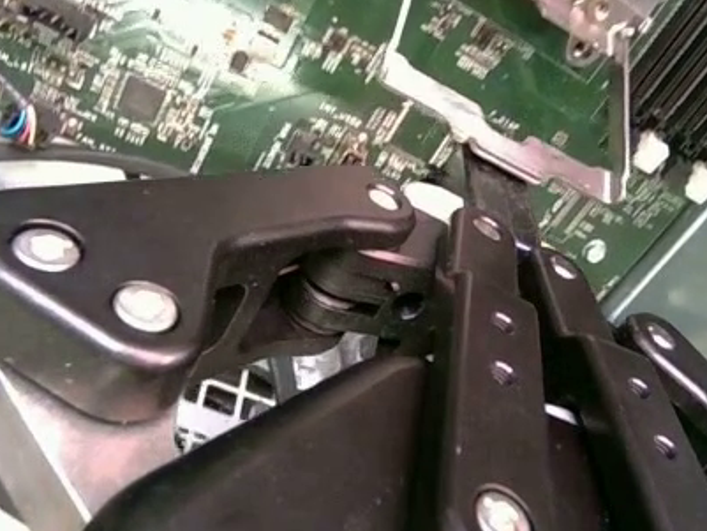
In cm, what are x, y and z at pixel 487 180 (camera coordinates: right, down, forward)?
(2.9, -1.8, 14.8)

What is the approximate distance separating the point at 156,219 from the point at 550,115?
14.6 cm

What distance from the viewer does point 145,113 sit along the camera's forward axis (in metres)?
0.202

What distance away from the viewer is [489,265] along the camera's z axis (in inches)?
4.31

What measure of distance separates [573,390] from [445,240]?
0.112 ft

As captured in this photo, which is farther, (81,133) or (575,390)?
(81,133)

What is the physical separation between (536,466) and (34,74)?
18.0cm

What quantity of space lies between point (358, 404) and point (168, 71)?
14.6 centimetres

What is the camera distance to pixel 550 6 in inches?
6.94

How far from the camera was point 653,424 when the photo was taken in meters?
0.085

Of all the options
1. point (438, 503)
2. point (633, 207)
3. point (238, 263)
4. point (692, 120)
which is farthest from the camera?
point (633, 207)

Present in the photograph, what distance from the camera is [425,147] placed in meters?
0.207

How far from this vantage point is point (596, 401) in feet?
0.294

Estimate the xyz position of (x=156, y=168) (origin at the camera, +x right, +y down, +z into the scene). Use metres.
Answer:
(-0.056, -0.028, 0.204)

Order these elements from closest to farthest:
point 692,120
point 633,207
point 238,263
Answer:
point 238,263 → point 692,120 → point 633,207

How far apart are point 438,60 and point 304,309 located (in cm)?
10.8

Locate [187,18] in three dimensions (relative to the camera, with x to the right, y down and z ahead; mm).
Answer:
(-44, -65, 187)

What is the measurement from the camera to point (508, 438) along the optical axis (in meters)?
0.072

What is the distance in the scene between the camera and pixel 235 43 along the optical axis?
19.1 centimetres

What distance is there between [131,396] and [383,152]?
0.489 ft

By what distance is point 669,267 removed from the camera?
217 mm

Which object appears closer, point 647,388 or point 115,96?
point 647,388

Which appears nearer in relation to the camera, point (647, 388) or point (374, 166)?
point (647, 388)
